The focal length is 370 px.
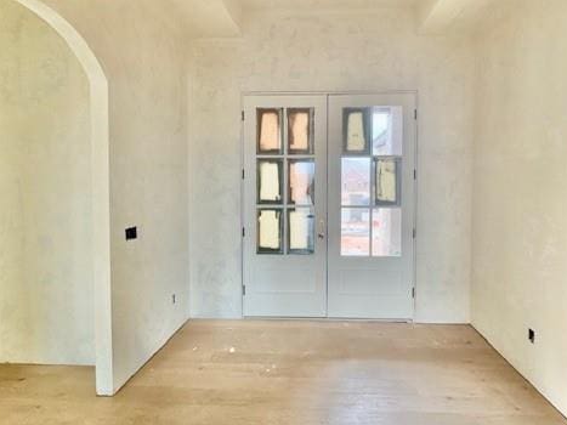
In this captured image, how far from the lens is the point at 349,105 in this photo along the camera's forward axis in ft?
12.3

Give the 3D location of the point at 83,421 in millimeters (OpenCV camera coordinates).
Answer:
(-1198, 1257, 2425)

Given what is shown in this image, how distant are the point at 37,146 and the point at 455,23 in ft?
12.2

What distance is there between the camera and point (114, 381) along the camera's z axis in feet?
8.90

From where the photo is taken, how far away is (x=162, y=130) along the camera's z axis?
337 centimetres

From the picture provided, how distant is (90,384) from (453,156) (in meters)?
3.69

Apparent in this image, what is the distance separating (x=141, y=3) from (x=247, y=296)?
2856 millimetres

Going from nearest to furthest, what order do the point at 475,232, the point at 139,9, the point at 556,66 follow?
the point at 556,66, the point at 139,9, the point at 475,232

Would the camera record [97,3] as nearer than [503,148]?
Yes

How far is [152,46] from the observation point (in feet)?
10.2

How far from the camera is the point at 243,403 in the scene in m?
2.55

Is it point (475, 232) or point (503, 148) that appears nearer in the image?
point (503, 148)

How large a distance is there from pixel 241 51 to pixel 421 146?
2108mm

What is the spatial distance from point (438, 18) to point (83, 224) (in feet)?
11.4

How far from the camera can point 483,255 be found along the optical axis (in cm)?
345

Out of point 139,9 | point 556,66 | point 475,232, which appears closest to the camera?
point 556,66

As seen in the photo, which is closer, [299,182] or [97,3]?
[97,3]

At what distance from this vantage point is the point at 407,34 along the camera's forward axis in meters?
3.62

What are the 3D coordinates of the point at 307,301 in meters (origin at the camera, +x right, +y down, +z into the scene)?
(0.27, 0.93, 3.98)

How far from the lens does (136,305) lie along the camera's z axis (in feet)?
9.84

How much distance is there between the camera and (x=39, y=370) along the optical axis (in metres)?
3.09

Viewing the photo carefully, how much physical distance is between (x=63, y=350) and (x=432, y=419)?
110 inches

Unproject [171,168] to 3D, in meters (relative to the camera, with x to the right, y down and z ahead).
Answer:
(-1.05, -0.43, 3.62)
